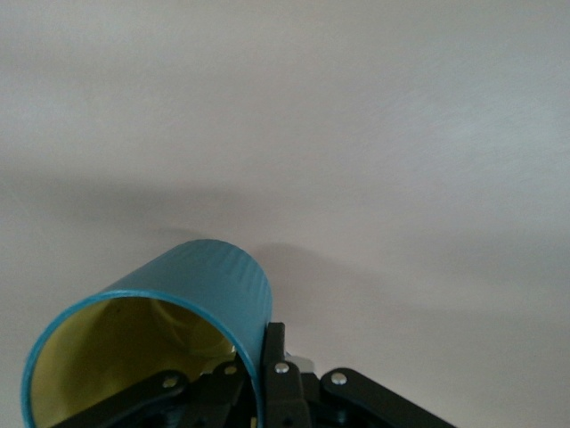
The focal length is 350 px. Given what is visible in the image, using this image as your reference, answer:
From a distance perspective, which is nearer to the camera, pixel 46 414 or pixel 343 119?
pixel 46 414

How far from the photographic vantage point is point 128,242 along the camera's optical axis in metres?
0.270

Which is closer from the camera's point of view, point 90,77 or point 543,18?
point 543,18

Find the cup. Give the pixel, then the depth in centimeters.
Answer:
(210, 285), 12.9 centimeters

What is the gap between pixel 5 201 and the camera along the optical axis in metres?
0.278

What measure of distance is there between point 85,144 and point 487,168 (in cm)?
29.6

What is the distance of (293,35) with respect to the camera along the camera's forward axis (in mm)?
239

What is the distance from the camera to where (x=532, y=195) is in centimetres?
23.8

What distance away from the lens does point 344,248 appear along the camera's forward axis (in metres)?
0.256

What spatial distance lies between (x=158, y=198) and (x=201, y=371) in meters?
0.133

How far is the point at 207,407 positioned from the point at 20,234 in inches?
10.91

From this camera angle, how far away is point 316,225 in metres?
0.256

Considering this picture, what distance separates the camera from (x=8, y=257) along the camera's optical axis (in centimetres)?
28.6

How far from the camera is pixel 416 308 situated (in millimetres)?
257

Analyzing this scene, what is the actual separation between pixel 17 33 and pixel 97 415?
11.46 inches

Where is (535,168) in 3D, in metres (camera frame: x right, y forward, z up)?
(0.171, 0.235, 0.032)

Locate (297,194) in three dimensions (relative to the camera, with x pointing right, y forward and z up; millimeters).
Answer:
(7, 254, 15)

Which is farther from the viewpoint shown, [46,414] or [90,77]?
[90,77]
